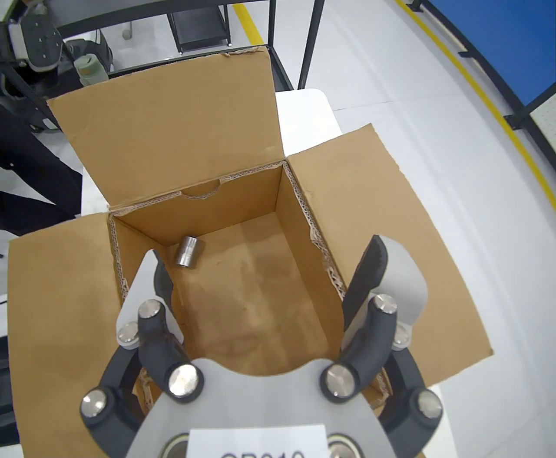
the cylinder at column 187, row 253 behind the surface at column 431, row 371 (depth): 15.6cm
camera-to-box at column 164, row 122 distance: 21.7cm
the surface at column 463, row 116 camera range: 146.5cm
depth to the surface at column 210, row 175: 25.5cm
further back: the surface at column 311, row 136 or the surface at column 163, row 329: the surface at column 311, row 136
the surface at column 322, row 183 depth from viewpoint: 26.5cm
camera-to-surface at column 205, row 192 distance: 27.1cm
